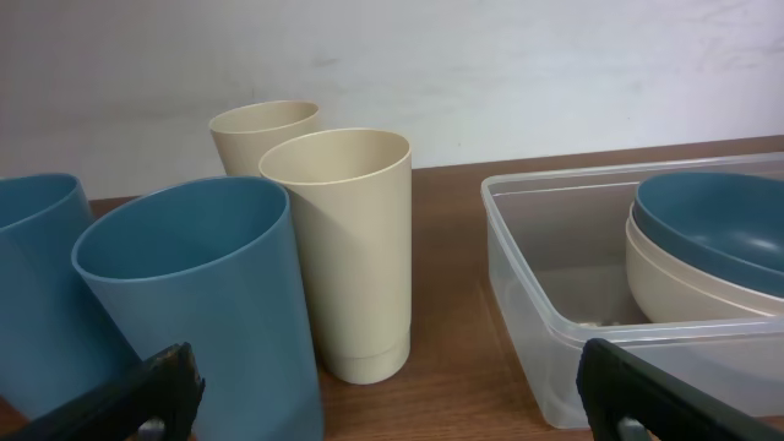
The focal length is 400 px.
Is the gripper's aim off the blue cup located at (216, 265) by no more than 0.04m? True or false? Answer: False.
Sideways adjustment for the blue bowl located at (708, 214)? Roughly is fine. Answer in a sentence. Answer: The left/right displacement of the blue bowl located at (708, 214) relative to the tool tip is 0.28m to the right.
Lateral offset, tool tip to the container located at (556, 210)? Roughly is fine. Answer in a sentence. Answer: Measured sideways from the fingers, the position of the container located at (556, 210) is 0.15m to the right.
how much further does the gripper need to advance to be level with the container located at (556, 210)
Roughly is fine. Answer in a sentence. Answer: Moving straight along its axis, the tool tip reaches the level of the container located at (556, 210) after 0.26m.
depth from camera for the blue bowl located at (708, 214)
Roughly is fine. Answer in a sentence. Answer: The blue bowl located at (708, 214) is at a depth of 0.35m.
